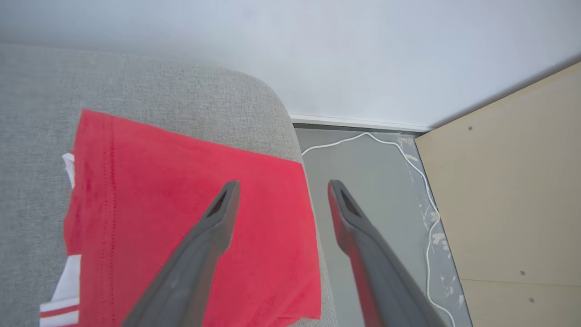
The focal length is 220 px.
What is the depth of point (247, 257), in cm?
18.7
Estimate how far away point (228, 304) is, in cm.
17.0
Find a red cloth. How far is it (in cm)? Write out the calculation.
Pixel: (152, 173)
Edge pixels: (66, 217), (313, 219)
Span in the image = sqrt((313 - 66)^2 + (219 - 217)^2) = 247 px
True span: about 19.3 cm
Depth = focal length * true span / span in the image = 220 * 19.3 / 247 = 17.2 cm
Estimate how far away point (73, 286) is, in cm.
13.3
